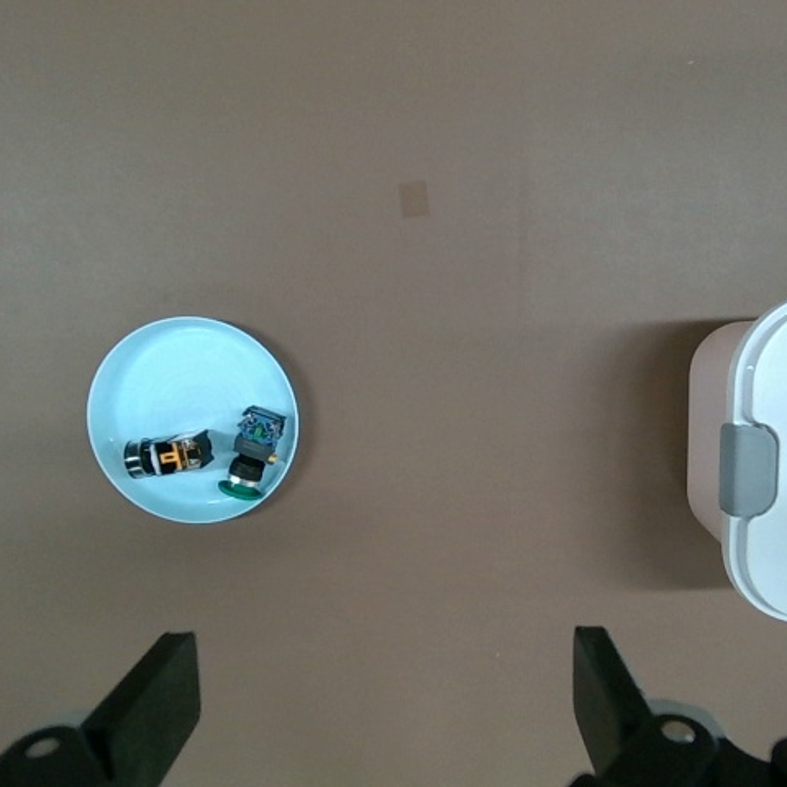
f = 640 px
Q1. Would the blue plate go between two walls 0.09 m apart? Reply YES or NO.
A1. NO.

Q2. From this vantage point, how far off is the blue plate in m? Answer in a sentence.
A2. The depth is 0.566 m.

